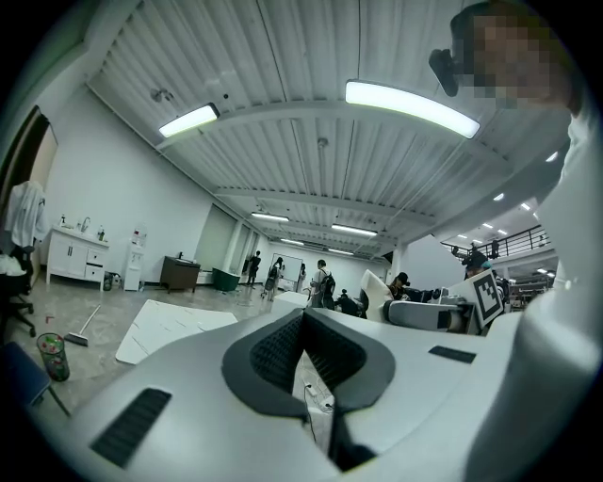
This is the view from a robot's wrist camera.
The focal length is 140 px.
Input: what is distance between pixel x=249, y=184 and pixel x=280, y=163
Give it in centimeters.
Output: It's about 130.8 centimeters.
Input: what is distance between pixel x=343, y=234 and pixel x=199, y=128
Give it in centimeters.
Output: It's about 455.0 centimeters.
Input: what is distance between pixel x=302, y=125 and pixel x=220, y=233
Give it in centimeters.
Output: It's about 448.4 centimeters.
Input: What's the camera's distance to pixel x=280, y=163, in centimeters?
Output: That's 230.9 centimeters.
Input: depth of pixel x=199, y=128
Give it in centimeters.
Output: Roughly 143.4 centimeters from the viewpoint.
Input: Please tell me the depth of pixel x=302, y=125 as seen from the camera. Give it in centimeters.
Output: I'd say 150.8 centimeters.
